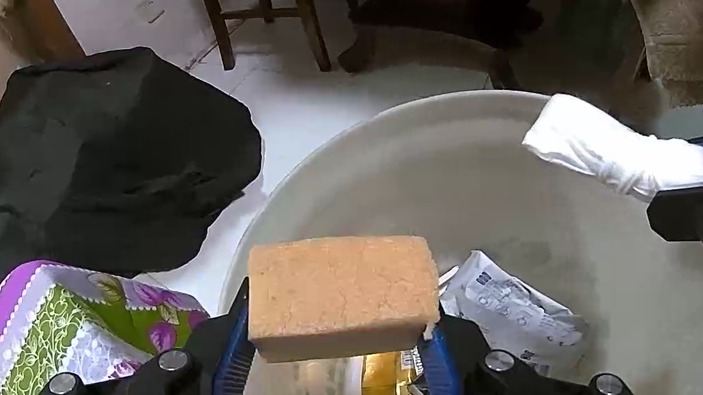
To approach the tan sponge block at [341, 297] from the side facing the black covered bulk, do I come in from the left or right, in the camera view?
left
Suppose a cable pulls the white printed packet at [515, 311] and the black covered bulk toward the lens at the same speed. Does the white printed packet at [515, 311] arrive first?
yes
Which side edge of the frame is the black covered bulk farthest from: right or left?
right
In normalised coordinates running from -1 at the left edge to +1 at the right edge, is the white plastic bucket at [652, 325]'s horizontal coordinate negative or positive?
positive
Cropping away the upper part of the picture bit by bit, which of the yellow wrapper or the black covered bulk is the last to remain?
the yellow wrapper
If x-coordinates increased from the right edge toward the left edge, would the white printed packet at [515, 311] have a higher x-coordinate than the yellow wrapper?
no
